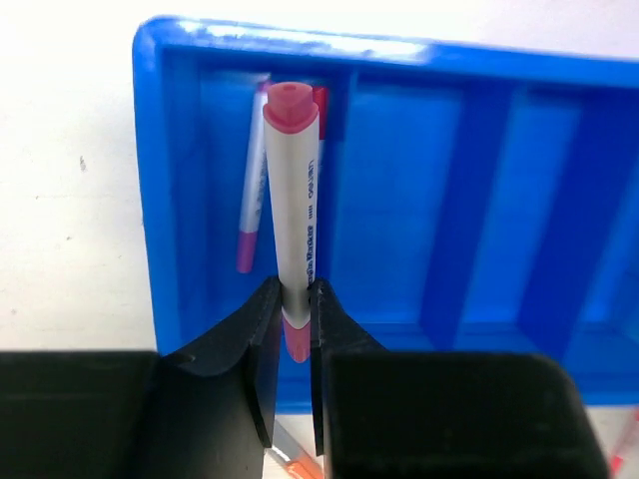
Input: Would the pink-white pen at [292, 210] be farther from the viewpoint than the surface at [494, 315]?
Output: Nope
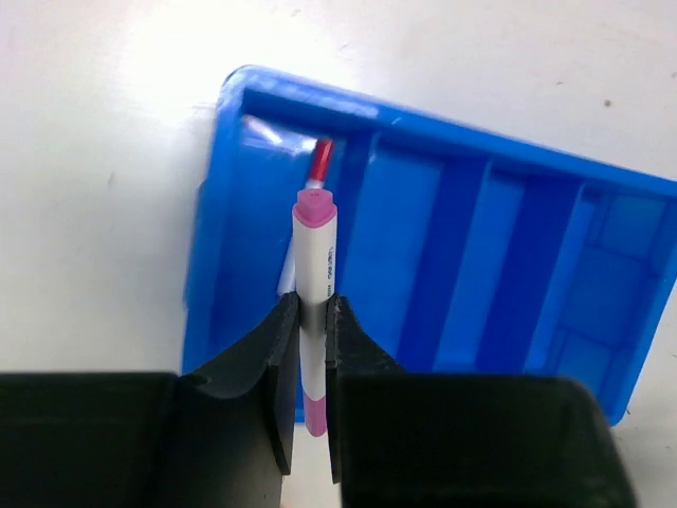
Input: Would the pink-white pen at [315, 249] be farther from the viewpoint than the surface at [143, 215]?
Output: Nope
